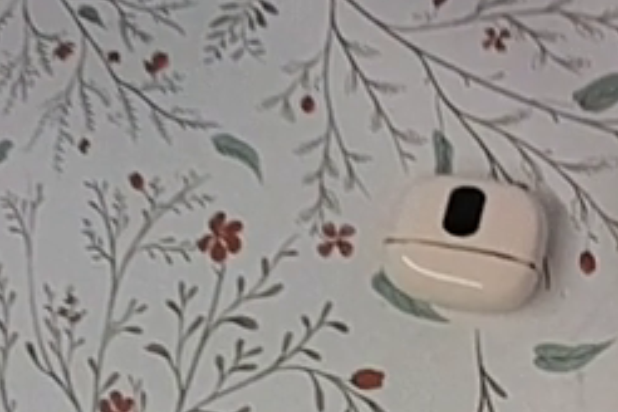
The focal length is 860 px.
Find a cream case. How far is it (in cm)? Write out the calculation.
Location: (468, 239)
Edge pixels: (393, 227), (540, 260)
Span in the image = √((540 - 393)² + (260 - 227)²) = 151 px
True span ≈ 5.0 cm
Depth = focal length · true span / span in the image = 860 · 5.0 / 151 = 28.5 cm
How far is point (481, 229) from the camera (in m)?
0.275
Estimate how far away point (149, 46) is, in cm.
38.0
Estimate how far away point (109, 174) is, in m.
0.353
